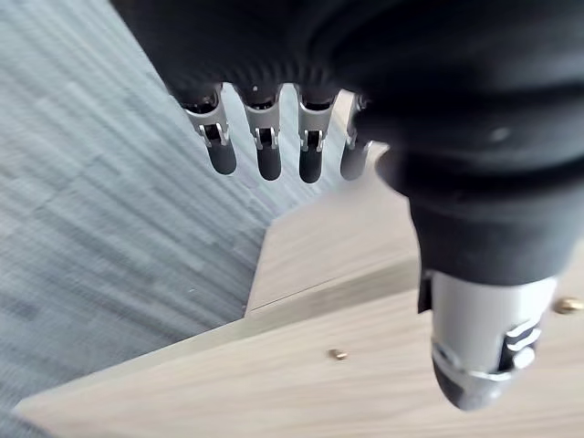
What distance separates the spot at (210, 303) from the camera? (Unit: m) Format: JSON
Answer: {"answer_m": 0.825}
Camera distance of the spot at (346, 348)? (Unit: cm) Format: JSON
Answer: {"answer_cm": 16.2}
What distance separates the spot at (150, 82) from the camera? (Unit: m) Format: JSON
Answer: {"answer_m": 0.964}
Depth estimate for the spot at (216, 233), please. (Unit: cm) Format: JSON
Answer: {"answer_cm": 95.5}
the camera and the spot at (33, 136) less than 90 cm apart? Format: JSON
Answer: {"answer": true}
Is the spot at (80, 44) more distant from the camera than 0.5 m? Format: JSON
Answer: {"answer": true}
